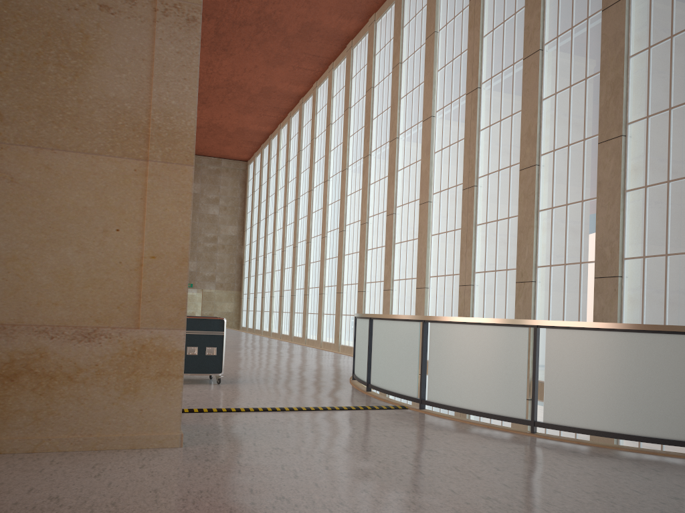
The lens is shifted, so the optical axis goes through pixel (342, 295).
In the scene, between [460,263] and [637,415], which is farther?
[460,263]

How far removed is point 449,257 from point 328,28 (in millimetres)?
17140

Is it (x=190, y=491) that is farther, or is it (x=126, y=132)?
(x=126, y=132)

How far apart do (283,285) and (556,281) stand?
100 ft

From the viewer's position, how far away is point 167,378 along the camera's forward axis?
731cm

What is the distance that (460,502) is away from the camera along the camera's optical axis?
5585mm

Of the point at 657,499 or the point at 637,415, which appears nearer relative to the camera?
the point at 657,499

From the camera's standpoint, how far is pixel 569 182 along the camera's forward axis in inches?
650

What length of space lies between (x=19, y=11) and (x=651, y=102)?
13256 mm

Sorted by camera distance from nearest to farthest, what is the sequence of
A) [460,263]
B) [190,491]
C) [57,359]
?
[190,491], [57,359], [460,263]

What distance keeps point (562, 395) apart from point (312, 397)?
511cm

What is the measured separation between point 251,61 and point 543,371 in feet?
93.8

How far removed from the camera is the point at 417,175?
83.2ft

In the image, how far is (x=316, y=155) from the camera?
129 feet

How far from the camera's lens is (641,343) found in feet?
27.2

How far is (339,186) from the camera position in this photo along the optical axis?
34.7 metres

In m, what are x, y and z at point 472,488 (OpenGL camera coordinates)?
(1.33, -1.98, -6.07)

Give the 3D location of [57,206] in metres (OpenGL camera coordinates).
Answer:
(-3.34, 1.04, -6.94)

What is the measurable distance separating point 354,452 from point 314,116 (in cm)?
3523

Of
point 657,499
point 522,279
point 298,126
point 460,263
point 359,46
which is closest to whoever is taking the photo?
point 657,499

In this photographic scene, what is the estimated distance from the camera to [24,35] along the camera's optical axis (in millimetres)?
6849

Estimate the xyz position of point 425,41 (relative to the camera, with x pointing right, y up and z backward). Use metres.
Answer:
(3.53, 10.87, -25.29)

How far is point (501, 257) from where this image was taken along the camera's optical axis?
1934 cm
